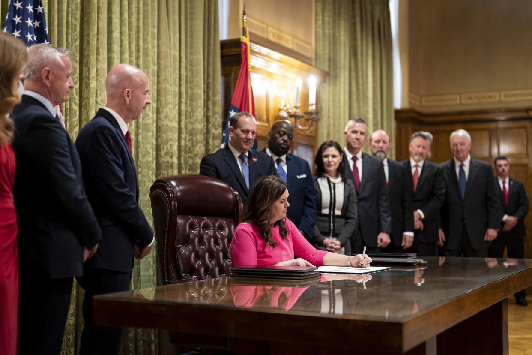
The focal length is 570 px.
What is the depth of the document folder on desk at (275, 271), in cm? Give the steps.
Opposite edges: (230, 271), (319, 273)
Actual size ~ 31.6 cm
Apparent size = sqrt((319 - 230)**2 + (273 - 271)**2) = 89 px
Depth = focal length * actual size / apparent size = 570 * 31.6 / 89 = 202.4 cm
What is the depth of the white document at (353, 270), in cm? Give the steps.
Opposite edges: (317, 269), (389, 269)
Actual size ~ 30.4 cm
Apparent size = 389 - 317 = 72 px
Depth = focal length * actual size / apparent size = 570 * 30.4 / 72 = 240.7 cm
